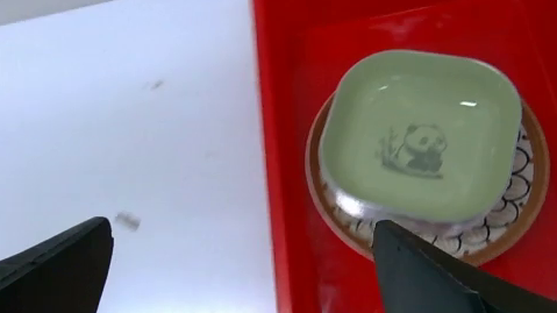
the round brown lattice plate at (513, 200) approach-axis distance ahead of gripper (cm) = 14.9
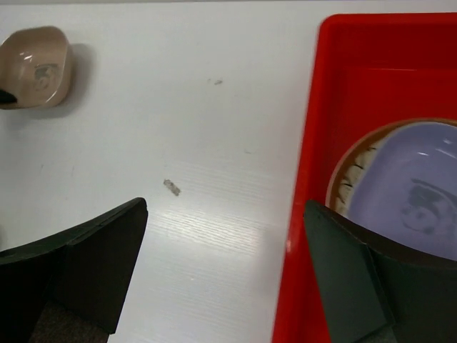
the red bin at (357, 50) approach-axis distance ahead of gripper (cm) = 24.5
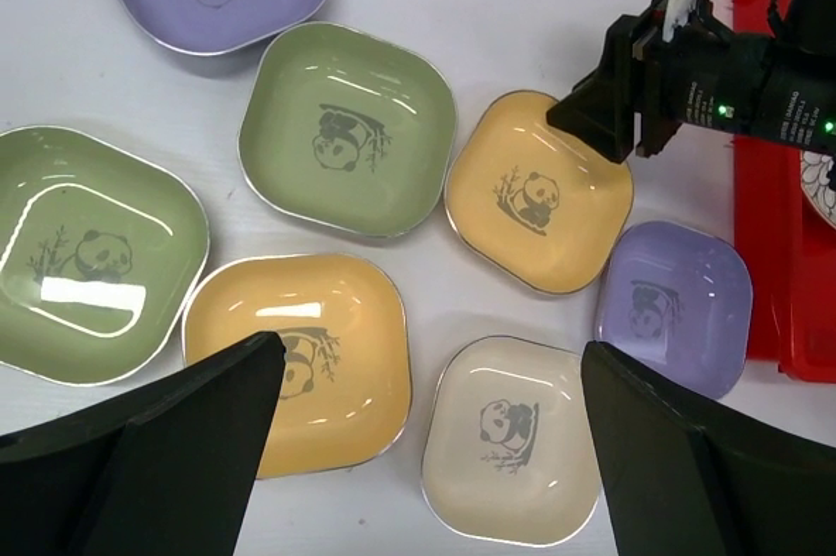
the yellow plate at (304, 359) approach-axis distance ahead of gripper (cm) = 12.7
